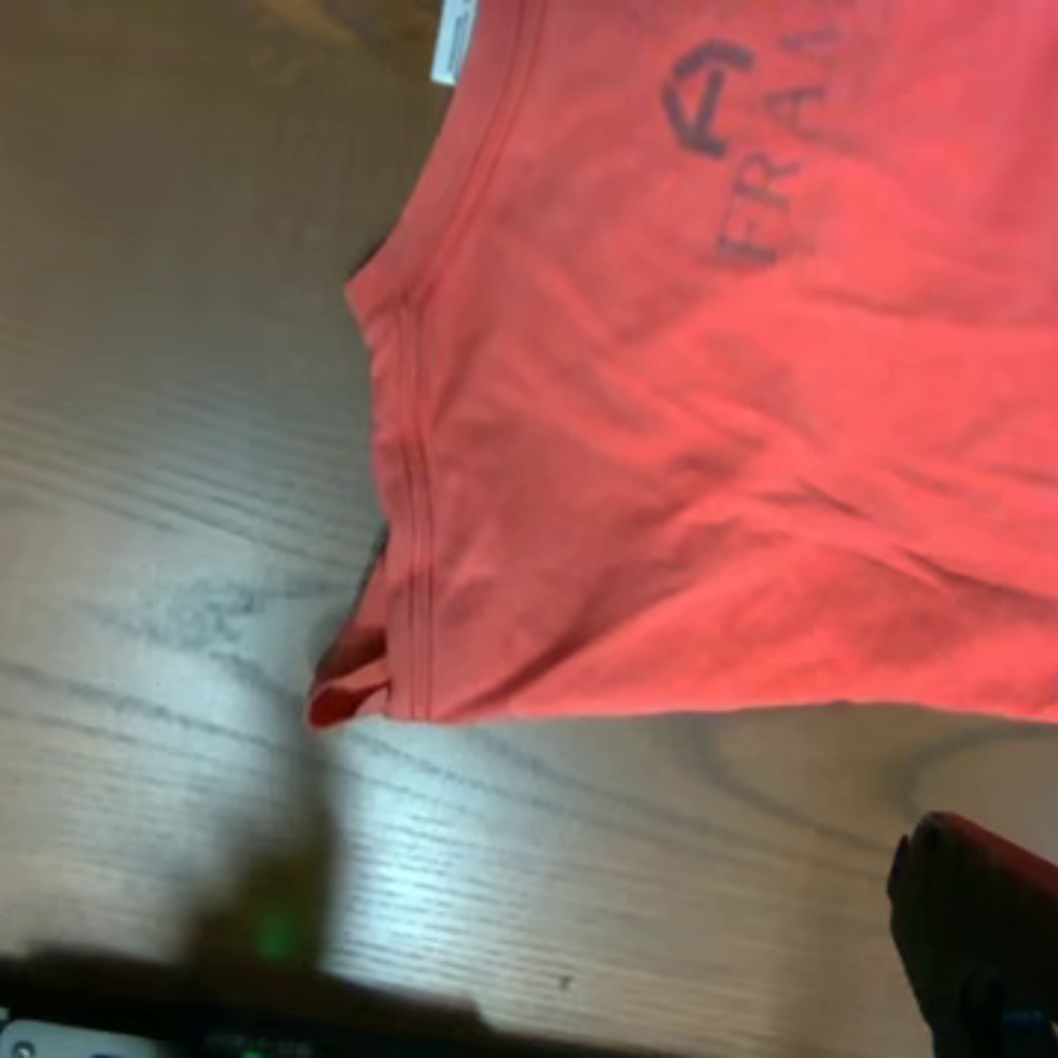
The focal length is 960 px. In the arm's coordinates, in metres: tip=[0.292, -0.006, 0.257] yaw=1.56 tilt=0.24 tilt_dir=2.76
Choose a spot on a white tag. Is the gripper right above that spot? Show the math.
White tag: pixel (454, 48)
Going straight down, the gripper lands at: (379, 456)
Offset right in the picture ≈ 0.025 m
Offset up in the picture ≈ 0.140 m
Picture right, in the arm's axes = (cos(yaw), sin(yaw)) = (cos(1.56), sin(1.56)) = (0.011, 1.000)
Picture up, in the arm's axes = (-sin(yaw), cos(yaw)) = (-1.000, 0.011)
Move = offset right × picture right + offset up × picture up = 0.025 × (0.011, 1.000) + 0.140 × (-1.000, 0.011) = (-0.140, 0.027) m
Target = tip + move = (0.292, -0.006) + (-0.140, 0.027) = (0.152, 0.021) m
Distance to move = √((-0.140)² + 0.027²) = 0.143 m
Lined up (within 0.02 m)? 0.143 ≥ 0.02, so no
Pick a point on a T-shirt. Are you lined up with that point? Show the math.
T-shirt: pixel (865, 289)
Going straight down, the gripper lands at: (379, 456)
Offset right in the picture ≈ 0.177 m
Offset up in the picture ≈ 0.063 m
Picture right, in the arm's axes = (cos(yaw), sin(yaw)) = (cos(1.56), sin(1.56)) = (0.011, 1.000)
Picture up, in the arm's axes = (-sin(yaw), cos(yaw)) = (-1.000, 0.011)
Move = offset right × picture right + offset up × picture up = 0.177 × (0.011, 1.000) + 0.063 × (-1.000, 0.011) = (-0.061, 0.178) m
Target = tip + move = (0.292, -0.006) + (-0.061, 0.178) = (0.231, 0.172) m
Distance to move = √((-0.061)² + 0.178²) = 0.188 m
Lined up (within 0.02 m)? 0.188 ≥ 0.02, so no
